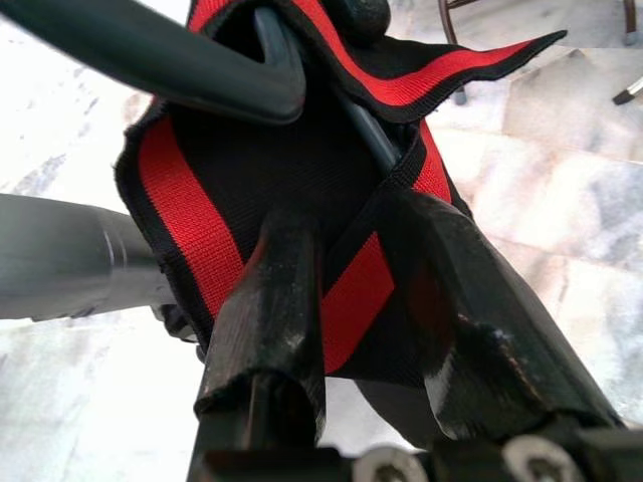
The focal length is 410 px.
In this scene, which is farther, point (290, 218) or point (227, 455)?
point (290, 218)

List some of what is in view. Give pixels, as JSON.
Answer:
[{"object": "dark hanger", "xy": [202, 60]}]

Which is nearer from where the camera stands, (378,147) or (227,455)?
(227,455)

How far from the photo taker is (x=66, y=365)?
882 mm

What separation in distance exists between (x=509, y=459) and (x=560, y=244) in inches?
35.26

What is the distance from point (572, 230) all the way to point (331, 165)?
0.887 metres

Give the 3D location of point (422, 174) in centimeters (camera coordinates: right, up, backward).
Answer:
(2.8, 1.7, -11.2)

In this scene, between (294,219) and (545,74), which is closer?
(294,219)

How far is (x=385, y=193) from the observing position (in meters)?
0.099

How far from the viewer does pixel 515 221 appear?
855 mm

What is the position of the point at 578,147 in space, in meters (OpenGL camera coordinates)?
(0.574, 0.199, -0.903)

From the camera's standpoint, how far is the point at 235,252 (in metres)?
0.097

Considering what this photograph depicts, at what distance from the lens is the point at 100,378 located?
0.858 m

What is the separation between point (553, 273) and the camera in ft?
2.638

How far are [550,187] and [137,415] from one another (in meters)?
0.986

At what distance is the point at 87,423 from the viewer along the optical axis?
828 millimetres

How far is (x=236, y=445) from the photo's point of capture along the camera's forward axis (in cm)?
6.5

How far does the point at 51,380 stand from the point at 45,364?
4.1 centimetres
